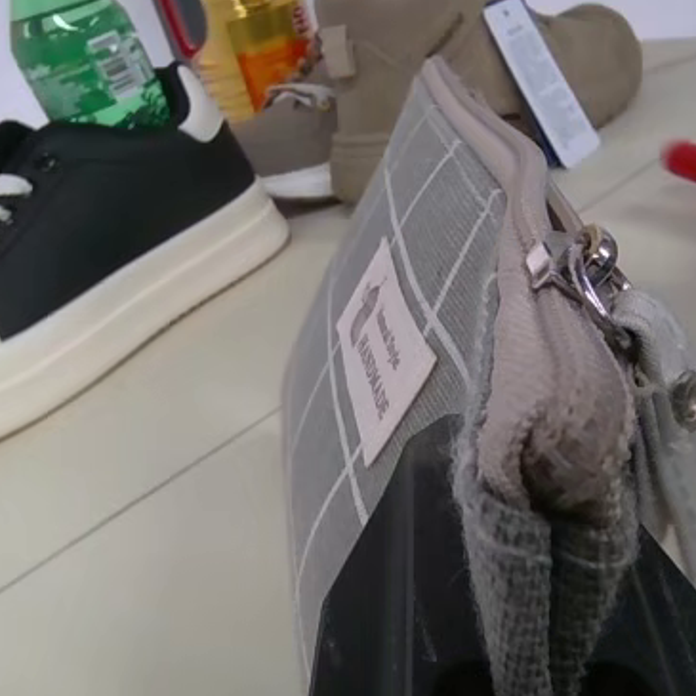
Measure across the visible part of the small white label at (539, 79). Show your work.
True size ~ 10.0 cm
Endpoints: (496, 0), (582, 157)
Size in the image = sqrt((582 - 496)**2 + (157 - 0)**2) = 179 px
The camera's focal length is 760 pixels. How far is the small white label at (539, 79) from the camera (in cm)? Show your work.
Distance = focal length * true size / size in the image = 760 * 10.0 / 179 = 42.5 cm
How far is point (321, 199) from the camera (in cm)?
47.0
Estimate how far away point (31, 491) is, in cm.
28.2
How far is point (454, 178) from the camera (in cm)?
13.8
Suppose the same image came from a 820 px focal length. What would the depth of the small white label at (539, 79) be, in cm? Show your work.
Distance = focal length * true size / size in the image = 820 * 10.0 / 179 = 45.8 cm
